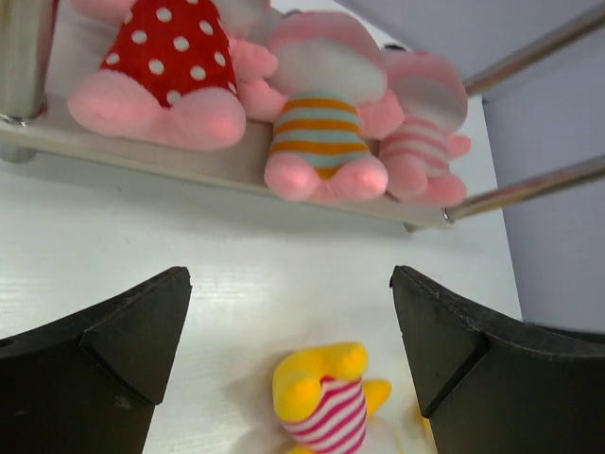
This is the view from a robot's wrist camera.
Sideways, where's the pink-striped shirt near (335, 429) compared to the fingertips?
3.0 centimeters right
How far is the fingertip position from the red dotted shirt near (171, 46)?
about 15.9 centimeters
